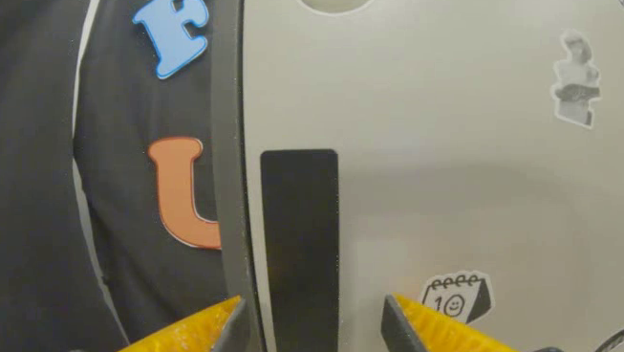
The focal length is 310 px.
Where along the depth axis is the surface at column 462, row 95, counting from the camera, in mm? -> 130mm
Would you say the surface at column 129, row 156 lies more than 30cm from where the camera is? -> Yes
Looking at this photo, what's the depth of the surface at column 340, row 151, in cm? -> 14.5cm
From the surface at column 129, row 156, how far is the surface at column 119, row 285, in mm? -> 427mm
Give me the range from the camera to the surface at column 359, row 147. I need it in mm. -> 143mm
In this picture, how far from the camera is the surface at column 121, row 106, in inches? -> 26.7in
